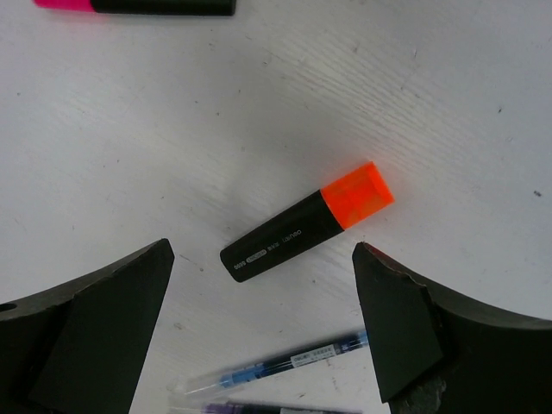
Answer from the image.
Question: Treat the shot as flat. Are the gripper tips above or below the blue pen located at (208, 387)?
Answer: In the shot, the gripper tips are above the blue pen located at (208, 387).

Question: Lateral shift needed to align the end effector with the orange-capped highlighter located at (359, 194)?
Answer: I'd say 5.0 cm right.

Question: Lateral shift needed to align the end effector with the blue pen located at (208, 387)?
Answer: I'd say 4.3 cm left.

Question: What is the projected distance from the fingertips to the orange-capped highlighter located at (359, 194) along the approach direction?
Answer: 3.9 cm more.

